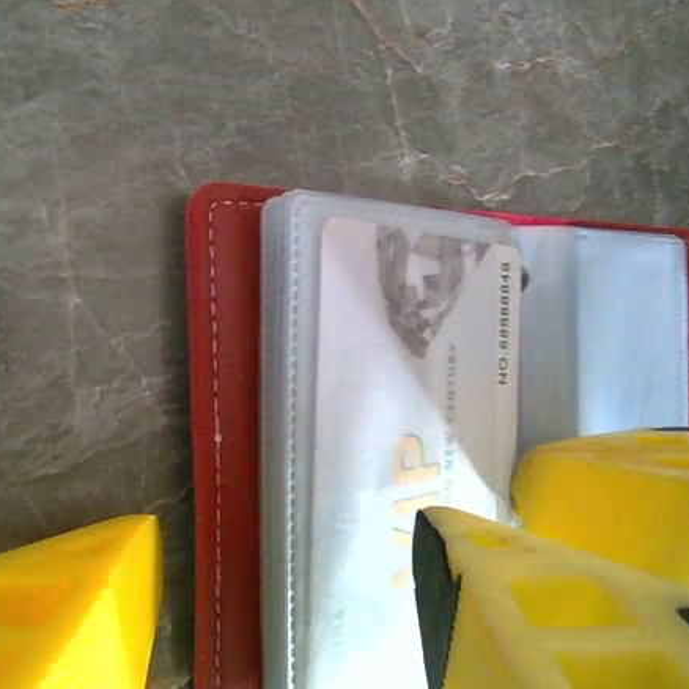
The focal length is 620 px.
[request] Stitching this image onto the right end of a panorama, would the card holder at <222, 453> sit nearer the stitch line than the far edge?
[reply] Yes.
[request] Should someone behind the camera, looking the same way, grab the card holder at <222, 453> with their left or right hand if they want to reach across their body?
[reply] Right.
